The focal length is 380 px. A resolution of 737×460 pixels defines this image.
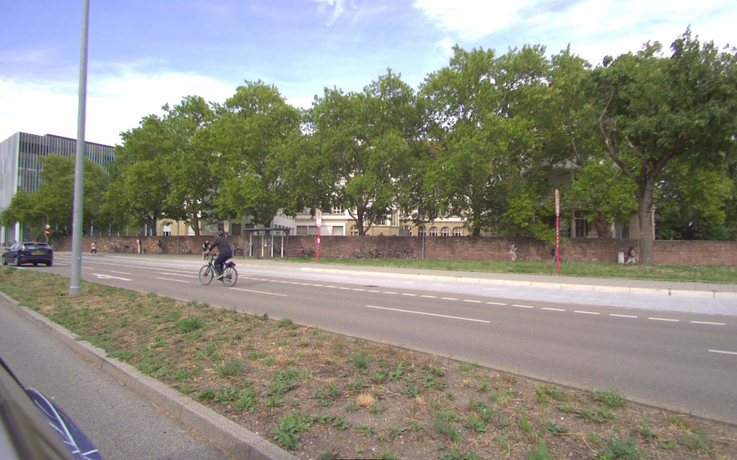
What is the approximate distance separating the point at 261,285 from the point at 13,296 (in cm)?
730

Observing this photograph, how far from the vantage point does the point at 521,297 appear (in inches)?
470

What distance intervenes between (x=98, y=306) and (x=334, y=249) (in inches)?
1208

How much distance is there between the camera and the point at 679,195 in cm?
3314

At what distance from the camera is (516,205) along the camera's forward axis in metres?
31.3

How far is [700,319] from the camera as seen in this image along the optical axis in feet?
26.0

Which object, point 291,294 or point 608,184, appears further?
point 608,184

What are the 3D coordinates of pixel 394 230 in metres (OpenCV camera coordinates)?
(5.53, 0.28, 67.27)

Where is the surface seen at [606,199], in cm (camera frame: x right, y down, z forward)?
(1901, -222, 2986)

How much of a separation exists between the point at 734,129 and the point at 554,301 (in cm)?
1071

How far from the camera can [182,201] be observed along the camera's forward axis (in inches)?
1518

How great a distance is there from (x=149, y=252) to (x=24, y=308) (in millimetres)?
45331

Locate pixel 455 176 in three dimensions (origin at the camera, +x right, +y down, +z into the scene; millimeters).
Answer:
(8190, -4531, 34062)

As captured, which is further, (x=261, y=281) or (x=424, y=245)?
(x=424, y=245)

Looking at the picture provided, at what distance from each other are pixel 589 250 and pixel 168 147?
43247 mm

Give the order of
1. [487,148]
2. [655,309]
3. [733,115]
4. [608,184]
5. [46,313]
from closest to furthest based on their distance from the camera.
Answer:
[46,313]
[655,309]
[733,115]
[487,148]
[608,184]

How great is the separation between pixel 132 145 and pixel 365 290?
3513cm

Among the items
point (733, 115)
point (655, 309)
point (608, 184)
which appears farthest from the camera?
point (608, 184)

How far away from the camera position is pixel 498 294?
12.6 m

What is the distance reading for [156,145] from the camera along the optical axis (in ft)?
132

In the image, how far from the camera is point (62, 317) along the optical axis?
7.17 metres

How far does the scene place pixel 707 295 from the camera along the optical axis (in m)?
10.9
